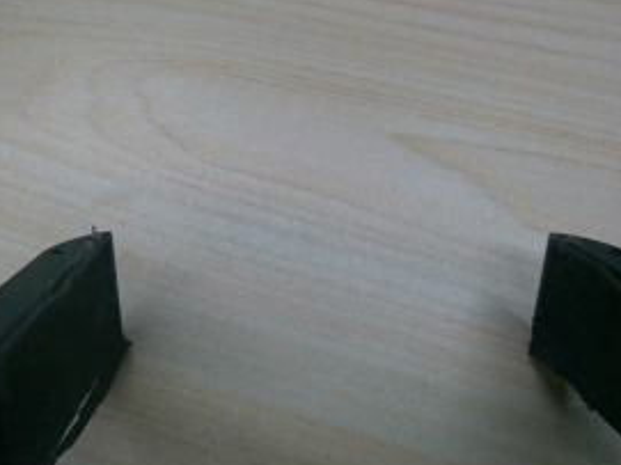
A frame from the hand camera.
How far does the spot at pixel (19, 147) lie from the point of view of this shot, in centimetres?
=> 12 cm
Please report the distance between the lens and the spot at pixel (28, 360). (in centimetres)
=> 6 cm
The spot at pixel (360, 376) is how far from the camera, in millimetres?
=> 97 mm
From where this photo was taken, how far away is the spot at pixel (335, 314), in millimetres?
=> 103 mm
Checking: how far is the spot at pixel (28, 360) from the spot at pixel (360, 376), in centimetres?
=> 6 cm
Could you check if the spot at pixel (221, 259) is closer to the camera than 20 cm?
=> yes
